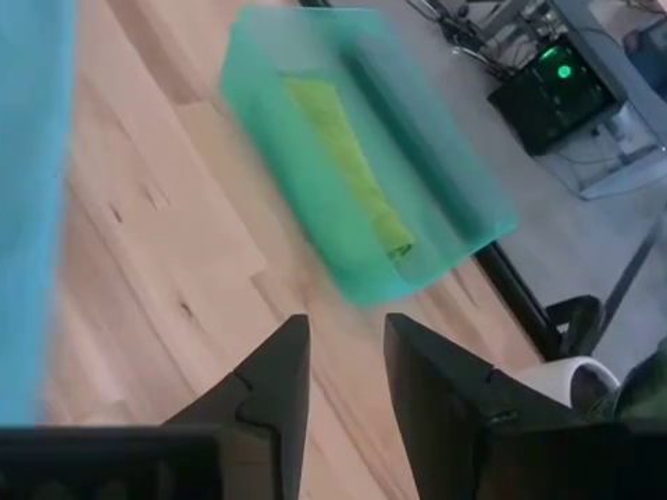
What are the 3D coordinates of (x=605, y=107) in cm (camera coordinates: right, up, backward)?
(135.1, 71.1, -233.8)

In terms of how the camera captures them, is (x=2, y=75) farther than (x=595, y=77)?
No

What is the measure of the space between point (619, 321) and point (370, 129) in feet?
7.455

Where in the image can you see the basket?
[414,238]

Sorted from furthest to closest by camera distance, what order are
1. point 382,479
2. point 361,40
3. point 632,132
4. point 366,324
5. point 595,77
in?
1. point 632,132
2. point 595,77
3. point 361,40
4. point 366,324
5. point 382,479

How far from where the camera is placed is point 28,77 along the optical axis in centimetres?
28.6

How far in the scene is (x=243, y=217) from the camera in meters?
0.342

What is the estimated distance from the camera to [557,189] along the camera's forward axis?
2.541 m

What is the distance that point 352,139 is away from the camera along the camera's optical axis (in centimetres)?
38.7

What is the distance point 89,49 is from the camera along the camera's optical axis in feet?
1.083

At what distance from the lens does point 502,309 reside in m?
0.471

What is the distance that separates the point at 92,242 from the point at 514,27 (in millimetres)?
3114

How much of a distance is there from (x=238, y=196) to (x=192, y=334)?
0.117 m

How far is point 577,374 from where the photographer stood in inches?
14.55

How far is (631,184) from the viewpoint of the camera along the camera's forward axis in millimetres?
2897

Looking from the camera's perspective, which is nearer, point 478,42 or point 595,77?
point 595,77

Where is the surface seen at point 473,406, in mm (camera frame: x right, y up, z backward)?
(19, -22, -64)

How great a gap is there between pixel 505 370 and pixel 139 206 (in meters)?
0.352
